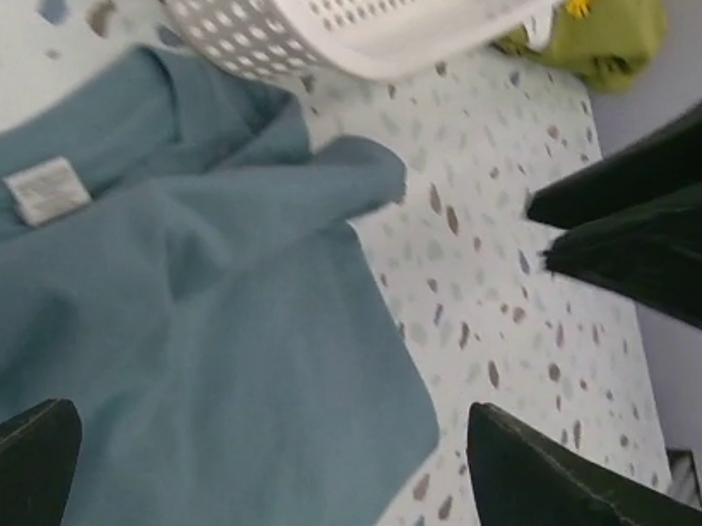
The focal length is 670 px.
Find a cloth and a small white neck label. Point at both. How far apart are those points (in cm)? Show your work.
Cloth: pixel (202, 307), depth ≈ 29.1 cm
Small white neck label: pixel (47, 191), depth ≈ 25.5 cm
Difference in the image plane ≈ 7.1 cm
Depth difference = 29.1 − 25.5 = 3.6 cm
Straight-line distance = √(difference in the image plane² + depth difference²) = √(7.1² + 3.6²) = 8.0 cm
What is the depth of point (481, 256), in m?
0.494
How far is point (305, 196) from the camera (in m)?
0.277
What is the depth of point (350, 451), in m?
0.330
